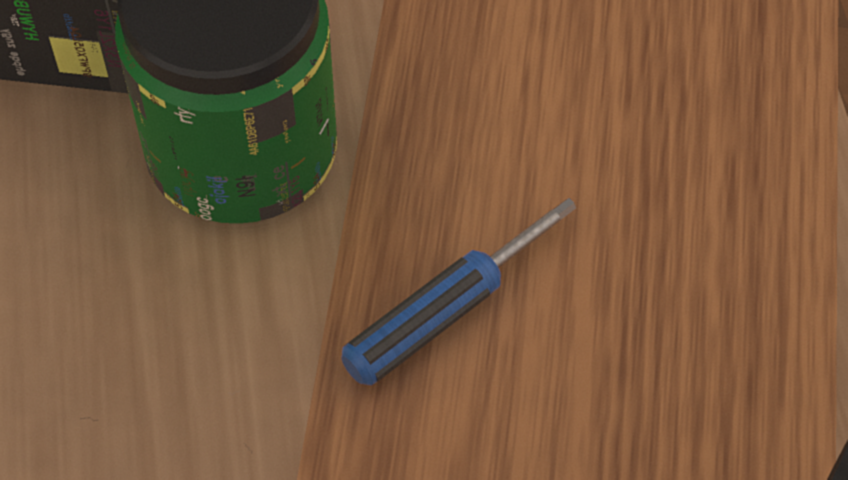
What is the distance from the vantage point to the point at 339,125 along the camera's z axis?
2.591ft

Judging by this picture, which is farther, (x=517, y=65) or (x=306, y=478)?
(x=517, y=65)

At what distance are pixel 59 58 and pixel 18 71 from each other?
27mm

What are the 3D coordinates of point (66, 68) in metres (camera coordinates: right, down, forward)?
(-0.168, -0.081, 0.786)

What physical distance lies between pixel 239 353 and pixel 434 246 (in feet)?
0.33

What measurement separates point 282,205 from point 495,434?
14.3 centimetres

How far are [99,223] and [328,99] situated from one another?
0.12 metres

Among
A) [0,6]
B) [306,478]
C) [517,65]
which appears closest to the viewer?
[306,478]

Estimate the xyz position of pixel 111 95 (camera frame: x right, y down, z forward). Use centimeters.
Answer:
(-14.9, -6.9, 79.8)

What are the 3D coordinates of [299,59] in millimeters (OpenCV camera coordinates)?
(-51, -74, 684)

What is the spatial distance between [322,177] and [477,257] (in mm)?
86

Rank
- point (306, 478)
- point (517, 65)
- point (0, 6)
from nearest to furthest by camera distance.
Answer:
1. point (306, 478)
2. point (0, 6)
3. point (517, 65)

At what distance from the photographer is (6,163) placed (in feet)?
2.55

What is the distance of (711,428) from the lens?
71.0 cm

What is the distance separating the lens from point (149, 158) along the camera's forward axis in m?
0.74

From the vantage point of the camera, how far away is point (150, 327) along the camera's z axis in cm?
73.4

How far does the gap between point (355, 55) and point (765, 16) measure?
203mm

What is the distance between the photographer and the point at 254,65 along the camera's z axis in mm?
667

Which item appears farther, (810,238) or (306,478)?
(810,238)

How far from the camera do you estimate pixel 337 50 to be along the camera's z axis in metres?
0.81

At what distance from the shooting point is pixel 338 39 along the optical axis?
2.676ft

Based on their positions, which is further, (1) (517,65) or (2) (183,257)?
(1) (517,65)

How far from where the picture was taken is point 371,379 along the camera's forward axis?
70.6 centimetres
